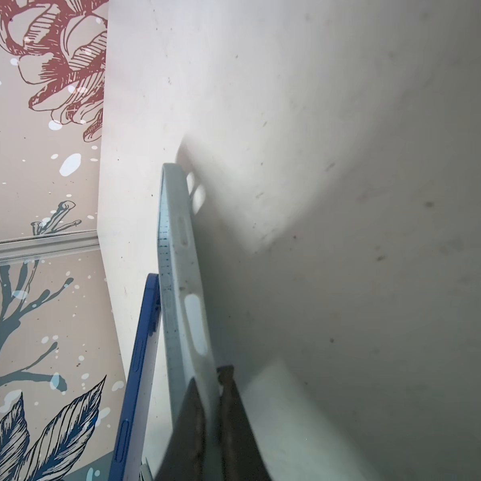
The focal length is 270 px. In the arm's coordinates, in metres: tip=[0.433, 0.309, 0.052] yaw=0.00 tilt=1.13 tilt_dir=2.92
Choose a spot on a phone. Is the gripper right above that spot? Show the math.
Phone: pixel (140, 354)
Spot straight below the gripper: (284, 360)
Error right in the image ≈ -0.080 m
Error up in the image ≈ -0.037 m (as if seen from straight overhead; perspective puts the point's pixel above the landing spot)
Image right, in the arm's axes = (cos(yaw), sin(yaw)) = (cos(0.00), sin(0.00)) = (1.000, 0.000)
Image up, in the arm's axes = (-sin(yaw), cos(yaw)) = (0.000, 1.000)
Move = error right · image right + error up · image up = -0.080 · (1.000, 0.000) + (-0.037) · (0.000, 1.000) = (-0.080, -0.037) m
Target = tip + move = (0.433, 0.309) + (-0.080, -0.037) = (0.353, 0.272) m
Distance to move = √((-0.080)² + (-0.037)²) = 0.088 m
Lined up (within 0.02 m)? 0.088 ≥ 0.02, so no
